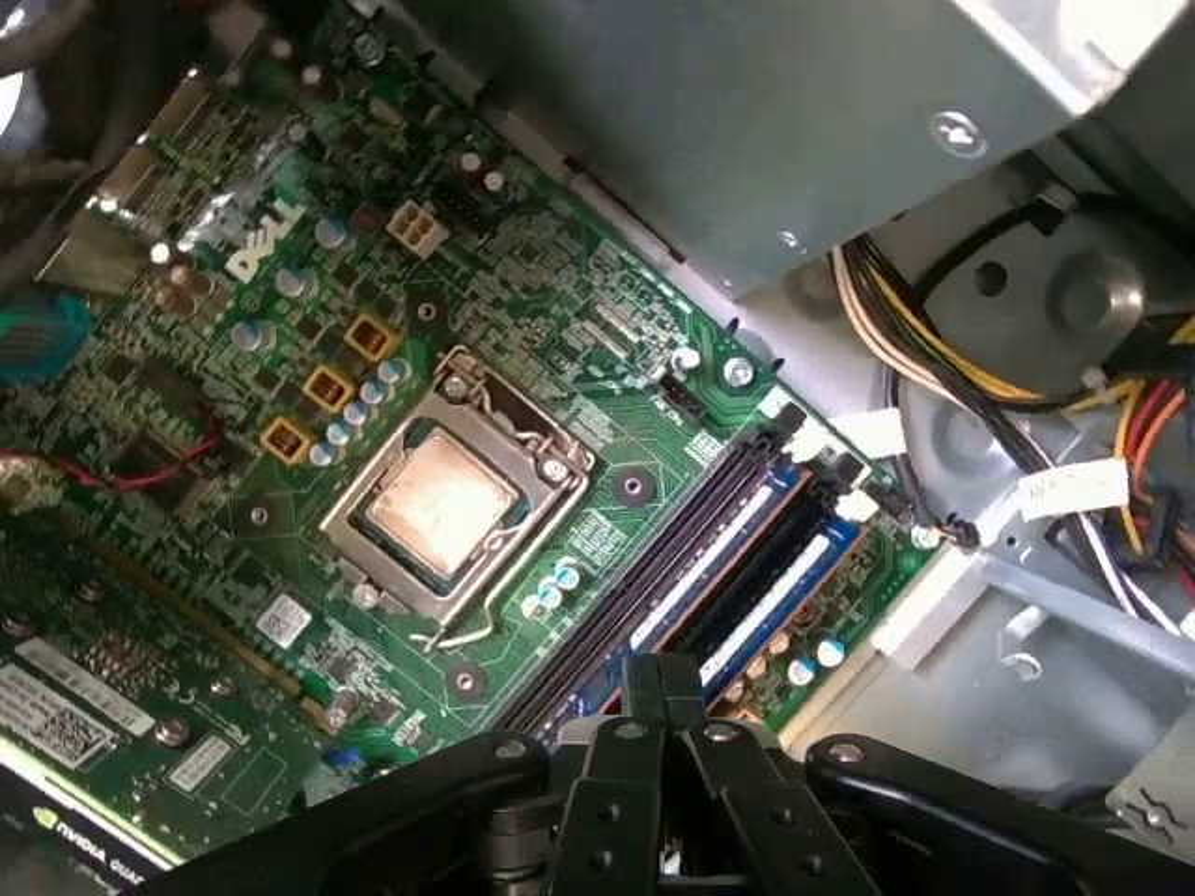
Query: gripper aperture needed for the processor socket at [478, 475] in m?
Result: The width across the processor socket at [478, 475] works out to 0.050 m.
